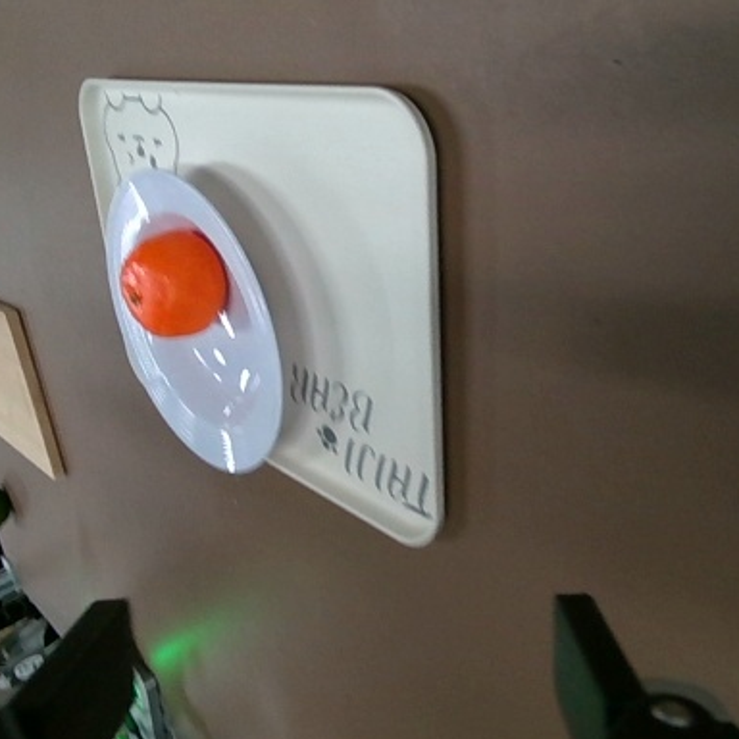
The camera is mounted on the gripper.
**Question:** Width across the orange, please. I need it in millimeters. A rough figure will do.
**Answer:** 73

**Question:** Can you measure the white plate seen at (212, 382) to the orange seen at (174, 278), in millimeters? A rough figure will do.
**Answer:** 114

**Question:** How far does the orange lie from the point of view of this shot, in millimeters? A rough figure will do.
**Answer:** 491

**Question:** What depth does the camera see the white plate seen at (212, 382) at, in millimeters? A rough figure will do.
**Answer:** 578

